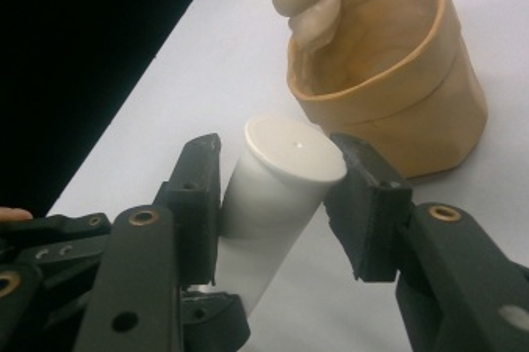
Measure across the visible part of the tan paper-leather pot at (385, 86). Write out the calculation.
Real span ≈ 6.4 cm
Edge pixels: (300, 105), (465, 50)
Span in the image = sqrt((465 - 300)^2 + (105 - 50)^2) = 174 px
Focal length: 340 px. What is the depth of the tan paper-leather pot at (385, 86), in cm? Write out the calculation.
Distance from the camera = focal length * real span / span in the image = 340 * 6.4 / 174 = 12.5 cm
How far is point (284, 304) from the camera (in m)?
0.178
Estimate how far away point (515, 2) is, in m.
0.188
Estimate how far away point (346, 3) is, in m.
0.162
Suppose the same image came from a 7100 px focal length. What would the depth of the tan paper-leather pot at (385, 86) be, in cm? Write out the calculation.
Distance from the camera = focal length * real span / span in the image = 7100 * 6.4 / 174 = 261.1 cm
